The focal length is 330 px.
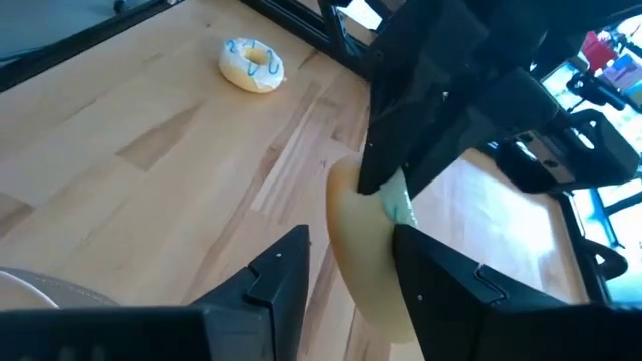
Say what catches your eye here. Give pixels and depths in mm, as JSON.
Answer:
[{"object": "donut", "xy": [362, 250], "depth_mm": 113}]

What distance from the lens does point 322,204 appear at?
0.349 meters

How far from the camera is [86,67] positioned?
1.039ft

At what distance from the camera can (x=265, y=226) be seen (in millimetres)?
304

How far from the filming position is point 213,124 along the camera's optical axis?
1.134ft

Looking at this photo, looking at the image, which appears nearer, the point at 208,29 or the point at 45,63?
the point at 45,63

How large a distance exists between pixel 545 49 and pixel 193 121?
30.8 centimetres

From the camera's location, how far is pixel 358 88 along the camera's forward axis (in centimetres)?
50.9

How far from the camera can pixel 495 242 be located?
43.9cm

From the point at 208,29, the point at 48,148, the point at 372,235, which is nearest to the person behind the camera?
the point at 372,235

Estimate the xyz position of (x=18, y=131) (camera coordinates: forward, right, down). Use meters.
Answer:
(0.256, -0.247, -0.040)

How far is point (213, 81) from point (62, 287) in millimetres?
256

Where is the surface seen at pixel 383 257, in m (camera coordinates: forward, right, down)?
(0.112, 0.019, 0.026)

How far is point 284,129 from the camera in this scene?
0.388 meters

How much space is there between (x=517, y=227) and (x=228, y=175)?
16.53 inches

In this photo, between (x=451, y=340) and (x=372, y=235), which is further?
(x=372, y=235)

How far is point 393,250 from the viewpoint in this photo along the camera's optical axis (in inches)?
4.26

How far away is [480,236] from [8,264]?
18.46 inches
